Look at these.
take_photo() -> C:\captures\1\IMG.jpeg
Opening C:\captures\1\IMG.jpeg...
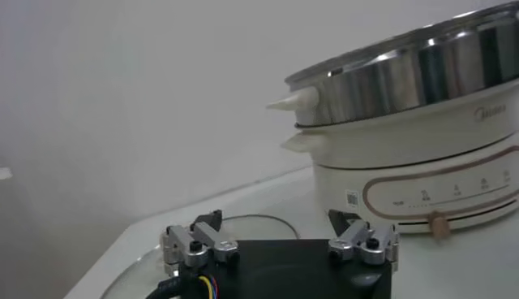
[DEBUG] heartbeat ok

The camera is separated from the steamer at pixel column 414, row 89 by 25.6 cm.
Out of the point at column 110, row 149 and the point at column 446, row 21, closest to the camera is the point at column 446, row 21.
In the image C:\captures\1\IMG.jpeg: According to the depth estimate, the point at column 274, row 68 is 68.0 cm from the camera.
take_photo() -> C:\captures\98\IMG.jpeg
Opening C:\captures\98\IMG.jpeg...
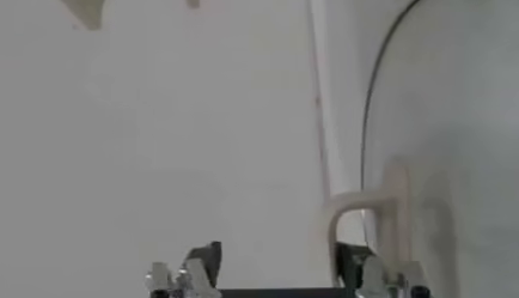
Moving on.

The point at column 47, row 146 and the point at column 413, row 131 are 47.5 cm apart.
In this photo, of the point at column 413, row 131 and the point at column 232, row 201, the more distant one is the point at column 232, row 201.
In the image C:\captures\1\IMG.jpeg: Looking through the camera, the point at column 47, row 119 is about 62.6 cm away.
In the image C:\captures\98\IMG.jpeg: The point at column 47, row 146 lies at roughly 52.8 cm from the camera.
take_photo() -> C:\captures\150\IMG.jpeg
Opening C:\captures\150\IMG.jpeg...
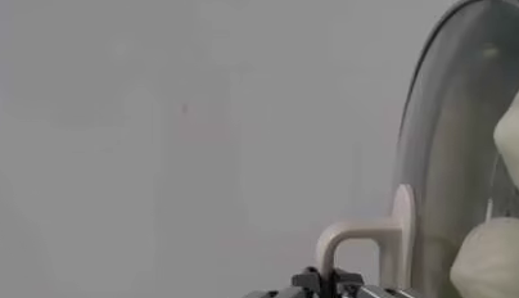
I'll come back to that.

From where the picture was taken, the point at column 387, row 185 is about 51.0 cm away.
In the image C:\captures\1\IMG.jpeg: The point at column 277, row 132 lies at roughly 70.8 cm from the camera.
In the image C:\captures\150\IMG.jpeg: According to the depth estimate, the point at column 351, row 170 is 52.0 cm from the camera.
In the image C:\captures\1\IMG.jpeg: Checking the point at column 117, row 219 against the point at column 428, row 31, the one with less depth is the point at column 428, row 31.
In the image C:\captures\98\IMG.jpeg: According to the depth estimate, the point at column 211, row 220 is 54.4 cm from the camera.
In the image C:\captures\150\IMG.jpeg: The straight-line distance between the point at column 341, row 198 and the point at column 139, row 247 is 26.1 cm.
